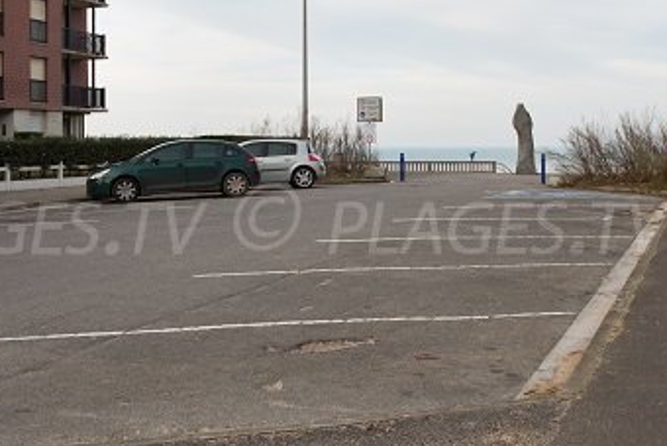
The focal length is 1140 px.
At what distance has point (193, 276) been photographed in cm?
1236

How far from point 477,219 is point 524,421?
1514cm

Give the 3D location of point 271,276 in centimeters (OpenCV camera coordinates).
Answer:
(-67, 58, 1236)

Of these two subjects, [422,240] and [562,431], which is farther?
[422,240]

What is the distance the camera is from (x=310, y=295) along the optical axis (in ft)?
35.6

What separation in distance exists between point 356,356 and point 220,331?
1.41m

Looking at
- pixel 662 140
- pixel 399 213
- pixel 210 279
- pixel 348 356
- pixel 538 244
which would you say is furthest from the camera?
pixel 662 140

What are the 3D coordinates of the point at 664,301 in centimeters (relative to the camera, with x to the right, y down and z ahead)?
(292, 69, 1003)

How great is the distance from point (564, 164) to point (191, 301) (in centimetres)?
2646

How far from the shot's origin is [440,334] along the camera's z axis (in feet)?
28.6

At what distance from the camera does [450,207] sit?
962 inches

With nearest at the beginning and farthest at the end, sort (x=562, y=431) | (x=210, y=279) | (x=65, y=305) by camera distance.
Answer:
(x=562, y=431) < (x=65, y=305) < (x=210, y=279)

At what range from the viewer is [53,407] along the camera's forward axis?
6.31m

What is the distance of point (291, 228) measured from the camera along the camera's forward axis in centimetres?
1869

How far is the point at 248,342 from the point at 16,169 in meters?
26.1

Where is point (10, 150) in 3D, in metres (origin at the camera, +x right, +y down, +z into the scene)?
(-9.29, -2.09, 32.70)

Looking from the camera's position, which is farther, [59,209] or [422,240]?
[59,209]

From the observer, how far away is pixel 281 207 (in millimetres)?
24894

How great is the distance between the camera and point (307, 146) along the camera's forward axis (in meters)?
35.7

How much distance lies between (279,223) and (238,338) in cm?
1163

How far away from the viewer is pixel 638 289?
1090cm

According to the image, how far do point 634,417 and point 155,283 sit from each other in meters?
6.71
